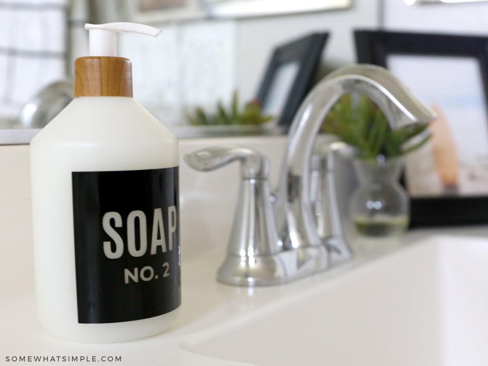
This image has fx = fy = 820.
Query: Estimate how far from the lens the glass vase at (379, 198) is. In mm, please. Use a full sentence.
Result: As far as I can tell, the glass vase at (379, 198) is 829 millimetres from the camera.
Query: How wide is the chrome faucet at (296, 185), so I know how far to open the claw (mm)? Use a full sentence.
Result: In reality, the chrome faucet at (296, 185) is 146 millimetres wide.
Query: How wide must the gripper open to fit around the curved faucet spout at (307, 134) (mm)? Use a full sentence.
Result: Side to side, the width of the curved faucet spout at (307, 134) is about 108 millimetres.
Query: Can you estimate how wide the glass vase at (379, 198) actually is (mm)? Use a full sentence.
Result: The real-world width of the glass vase at (379, 198) is close to 60 millimetres.
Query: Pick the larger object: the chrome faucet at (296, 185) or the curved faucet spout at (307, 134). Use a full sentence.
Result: Going by longest dimension, the larger of the chrome faucet at (296, 185) and the curved faucet spout at (307, 134) is the chrome faucet.
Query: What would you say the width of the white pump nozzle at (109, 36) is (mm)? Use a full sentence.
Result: Measured across, the white pump nozzle at (109, 36) comes to 20 millimetres.
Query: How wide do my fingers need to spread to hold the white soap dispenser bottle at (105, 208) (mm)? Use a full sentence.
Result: The estimated width of the white soap dispenser bottle at (105, 208) is 89 millimetres.
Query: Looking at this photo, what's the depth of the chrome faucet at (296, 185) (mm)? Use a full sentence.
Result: As far as I can tell, the chrome faucet at (296, 185) is 684 millimetres from the camera.
